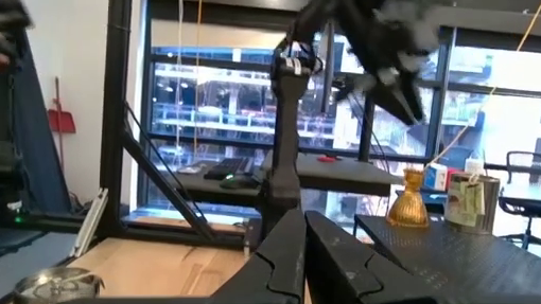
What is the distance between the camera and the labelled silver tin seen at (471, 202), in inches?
21.6in.
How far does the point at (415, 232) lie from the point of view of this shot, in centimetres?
52.5cm.
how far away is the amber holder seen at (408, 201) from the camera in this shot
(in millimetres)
568mm.
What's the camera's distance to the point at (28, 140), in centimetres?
288.9cm.
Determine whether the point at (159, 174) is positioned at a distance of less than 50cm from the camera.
No.
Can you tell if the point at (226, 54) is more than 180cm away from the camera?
Yes.
